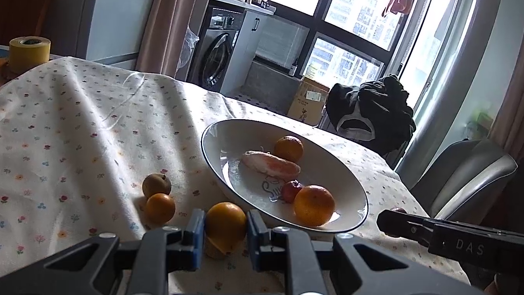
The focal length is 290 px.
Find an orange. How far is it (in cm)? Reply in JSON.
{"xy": [226, 224], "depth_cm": 12.7}
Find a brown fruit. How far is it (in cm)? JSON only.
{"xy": [156, 185], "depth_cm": 24.9}
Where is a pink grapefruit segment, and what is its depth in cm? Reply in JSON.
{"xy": [271, 163], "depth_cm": 33.5}
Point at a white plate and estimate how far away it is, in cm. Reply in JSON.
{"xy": [209, 144], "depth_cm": 30.8}
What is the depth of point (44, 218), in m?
0.193
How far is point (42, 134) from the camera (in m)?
0.276
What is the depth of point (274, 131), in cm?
39.5
